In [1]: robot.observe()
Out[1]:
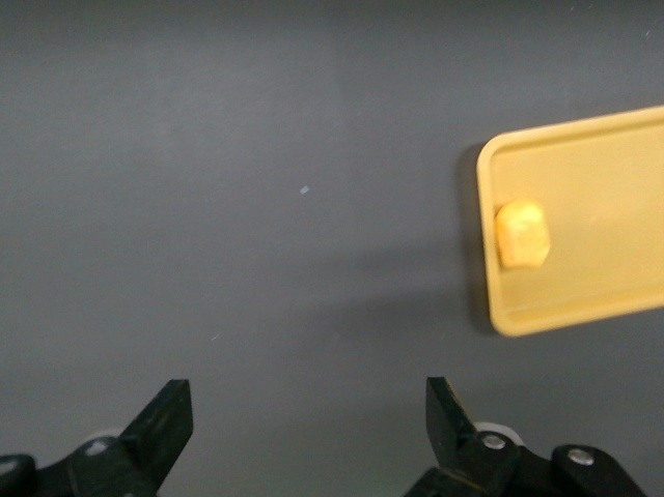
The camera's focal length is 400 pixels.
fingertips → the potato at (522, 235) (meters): 0.40
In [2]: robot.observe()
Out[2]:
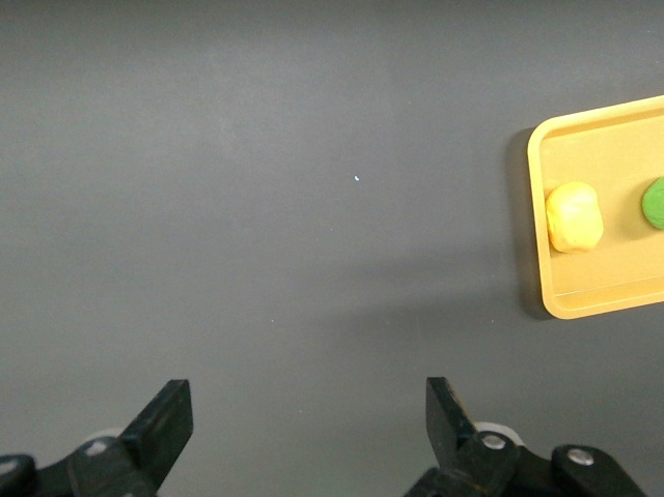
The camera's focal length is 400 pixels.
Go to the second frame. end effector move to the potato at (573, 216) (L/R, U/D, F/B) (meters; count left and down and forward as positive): -0.30, -0.08, 0.33
